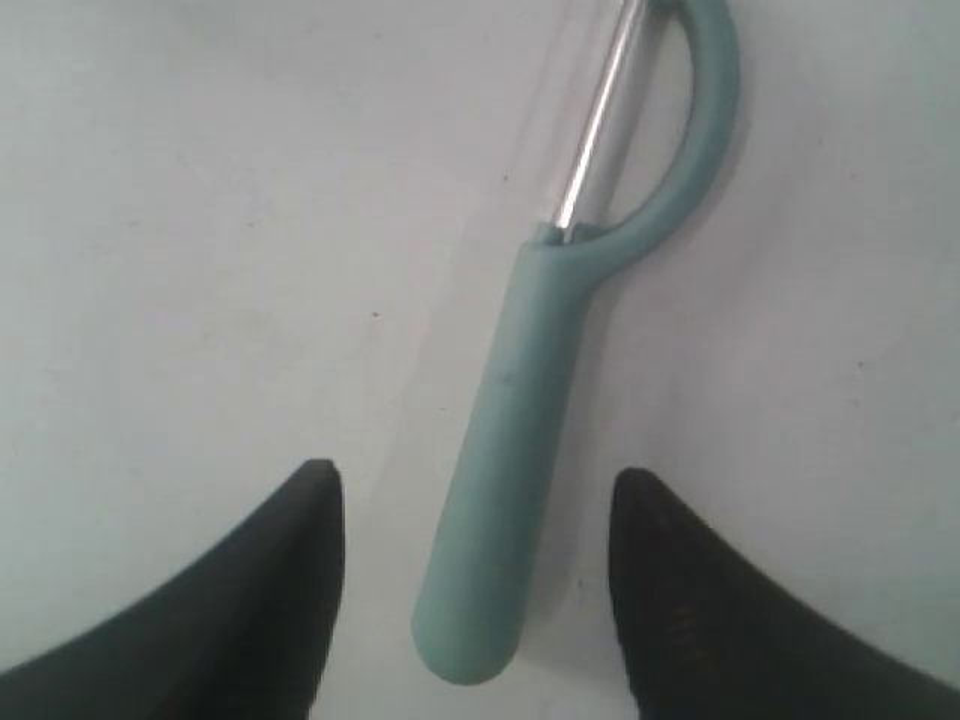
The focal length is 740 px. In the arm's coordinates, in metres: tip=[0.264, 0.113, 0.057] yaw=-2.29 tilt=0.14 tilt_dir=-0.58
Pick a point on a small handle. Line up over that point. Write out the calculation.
Small handle: at (468, 615)
Spot straight below the gripper: (475, 435)
Offset right in the picture ≈ -0.001 m
Offset up in the picture ≈ -0.037 m
Picture right, in the arm's axes = (cos(yaw), sin(yaw)) = (cos(-2.29), sin(-2.29)) = (-0.659, -0.752)
Picture up, in the arm's axes = (-sin(yaw), cos(yaw)) = (0.752, -0.659)
Move = offset right · picture right + offset up · picture up = -0.001 · (-0.659, -0.752) + (-0.037) · (0.752, -0.659) = (-0.027, 0.025) m
Goal = tip + move = (0.264, 0.113) + (-0.027, 0.025) = (0.237, 0.138) m
Length of the move = √((-0.027)² + 0.025²) = 0.037 m
Already lined up (within 0.02 m)? 0.037 ≥ 0.02, so no
